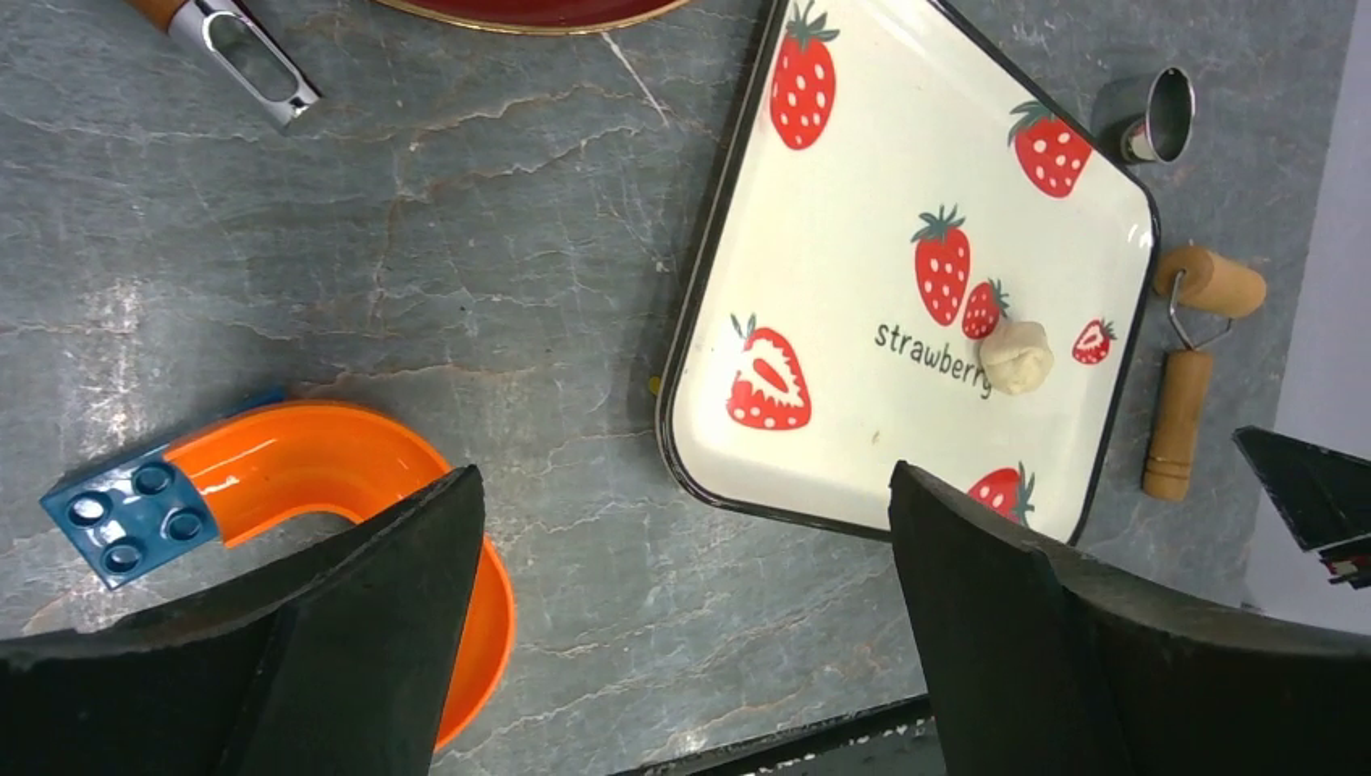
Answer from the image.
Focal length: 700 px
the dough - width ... 40 millimetres
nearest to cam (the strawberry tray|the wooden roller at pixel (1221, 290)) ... the strawberry tray
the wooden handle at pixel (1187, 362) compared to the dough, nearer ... the dough
